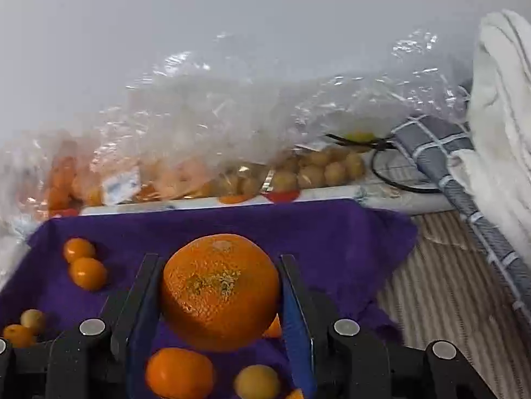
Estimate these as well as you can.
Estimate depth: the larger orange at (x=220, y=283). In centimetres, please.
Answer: roughly 9.6 cm
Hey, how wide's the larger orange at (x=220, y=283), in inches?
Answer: roughly 1.4 in
